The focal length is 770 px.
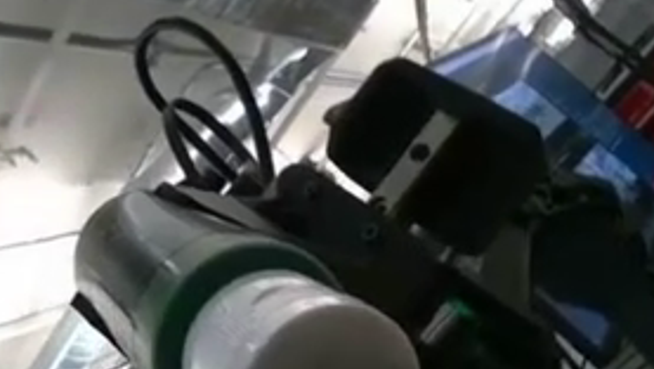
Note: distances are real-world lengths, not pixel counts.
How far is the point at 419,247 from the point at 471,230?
0.96 inches

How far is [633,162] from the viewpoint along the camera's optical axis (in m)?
1.33

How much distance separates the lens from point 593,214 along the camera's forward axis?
1.797 ft

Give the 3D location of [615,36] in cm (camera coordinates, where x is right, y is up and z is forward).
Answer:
(170.0, 86.2, 494.0)

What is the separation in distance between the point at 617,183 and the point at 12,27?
2.22m

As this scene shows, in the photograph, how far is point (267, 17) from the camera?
3.37 metres

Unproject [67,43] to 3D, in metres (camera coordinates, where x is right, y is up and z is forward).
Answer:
(-1.017, 0.547, 2.973)

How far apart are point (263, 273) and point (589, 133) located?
1.30m

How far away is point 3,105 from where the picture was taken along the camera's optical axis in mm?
2901

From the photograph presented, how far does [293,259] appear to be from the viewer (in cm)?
12.6

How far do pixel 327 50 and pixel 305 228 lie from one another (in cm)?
376.2

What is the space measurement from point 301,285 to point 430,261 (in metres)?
0.12

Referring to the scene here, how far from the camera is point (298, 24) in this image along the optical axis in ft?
11.79

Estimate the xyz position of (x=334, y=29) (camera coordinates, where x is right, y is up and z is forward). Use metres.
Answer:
(0.019, 0.735, 3.840)

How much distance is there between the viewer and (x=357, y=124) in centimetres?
25.3

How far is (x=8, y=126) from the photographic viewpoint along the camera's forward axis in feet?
9.81

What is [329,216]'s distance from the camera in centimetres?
23.1
